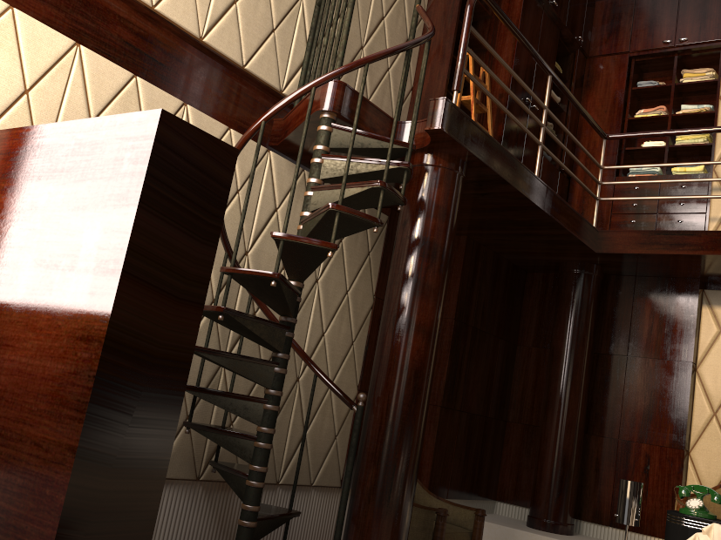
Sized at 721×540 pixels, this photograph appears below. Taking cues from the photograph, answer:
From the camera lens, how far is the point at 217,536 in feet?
13.2

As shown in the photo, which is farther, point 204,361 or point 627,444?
point 627,444

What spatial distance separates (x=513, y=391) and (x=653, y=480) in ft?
4.02

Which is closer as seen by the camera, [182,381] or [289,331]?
[182,381]

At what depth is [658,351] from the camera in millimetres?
5563

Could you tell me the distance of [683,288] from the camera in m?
5.57

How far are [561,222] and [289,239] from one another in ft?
7.51

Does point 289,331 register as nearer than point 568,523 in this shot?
Yes

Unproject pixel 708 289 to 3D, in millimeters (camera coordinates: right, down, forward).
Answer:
(2539, 143, 5590)

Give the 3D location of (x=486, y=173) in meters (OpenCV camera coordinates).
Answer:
(0.68, -0.52, 4.14)

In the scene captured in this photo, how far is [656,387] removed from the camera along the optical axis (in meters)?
5.50

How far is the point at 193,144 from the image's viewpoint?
2226mm

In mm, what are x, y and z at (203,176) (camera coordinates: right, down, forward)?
(-457, -273, 2258)

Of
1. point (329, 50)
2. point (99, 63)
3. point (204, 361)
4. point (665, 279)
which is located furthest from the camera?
point (665, 279)

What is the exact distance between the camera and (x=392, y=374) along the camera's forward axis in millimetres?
3762

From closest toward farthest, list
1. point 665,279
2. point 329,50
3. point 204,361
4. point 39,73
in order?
point 39,73, point 204,361, point 329,50, point 665,279

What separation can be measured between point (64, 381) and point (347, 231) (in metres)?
1.63

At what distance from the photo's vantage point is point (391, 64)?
5.13 metres

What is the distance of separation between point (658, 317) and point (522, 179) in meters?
1.97

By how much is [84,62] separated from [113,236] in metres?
1.52

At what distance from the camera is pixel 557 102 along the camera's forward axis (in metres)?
6.43

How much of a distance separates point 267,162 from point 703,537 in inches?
108

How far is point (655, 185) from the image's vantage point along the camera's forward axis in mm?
6037
